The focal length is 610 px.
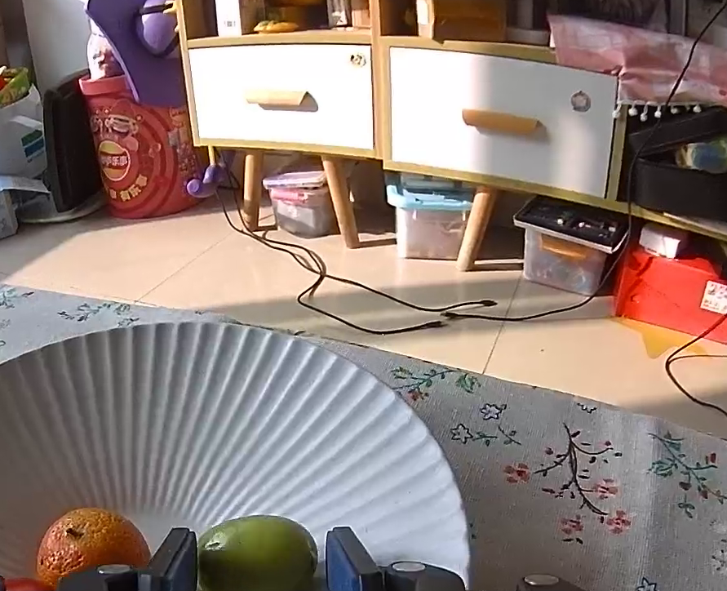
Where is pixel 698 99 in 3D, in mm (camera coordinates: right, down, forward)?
(495, -300, 759)

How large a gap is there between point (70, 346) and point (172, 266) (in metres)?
0.905

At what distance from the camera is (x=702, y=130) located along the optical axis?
0.767 meters

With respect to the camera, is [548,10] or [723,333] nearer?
[723,333]

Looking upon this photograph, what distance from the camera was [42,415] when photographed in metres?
0.206

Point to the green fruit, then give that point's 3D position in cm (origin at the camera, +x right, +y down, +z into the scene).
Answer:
(257, 560), at (-2.5, 6.5, 13.9)

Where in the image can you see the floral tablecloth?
(632,499)

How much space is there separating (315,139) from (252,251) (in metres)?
0.248

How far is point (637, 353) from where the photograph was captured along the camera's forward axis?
0.879 m

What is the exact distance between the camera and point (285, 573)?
0.141 metres

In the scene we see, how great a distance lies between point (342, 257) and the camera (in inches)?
44.18

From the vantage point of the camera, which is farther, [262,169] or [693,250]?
[262,169]

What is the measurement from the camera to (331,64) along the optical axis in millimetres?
964

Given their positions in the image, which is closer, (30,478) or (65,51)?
(30,478)

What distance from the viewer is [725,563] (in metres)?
0.176

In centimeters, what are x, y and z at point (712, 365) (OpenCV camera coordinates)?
(56.6, 8.4, 85.8)

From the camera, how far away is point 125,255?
1.145m

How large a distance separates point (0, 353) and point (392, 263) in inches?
33.74

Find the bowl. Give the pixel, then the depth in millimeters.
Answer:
[135, 417], 215 millimeters

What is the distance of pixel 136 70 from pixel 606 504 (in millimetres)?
1195
